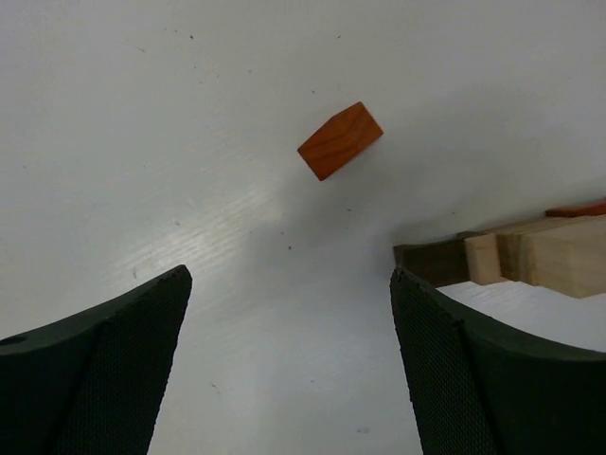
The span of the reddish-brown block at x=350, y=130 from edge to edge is 1.2 in.
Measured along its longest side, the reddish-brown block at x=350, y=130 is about 2.2 in.
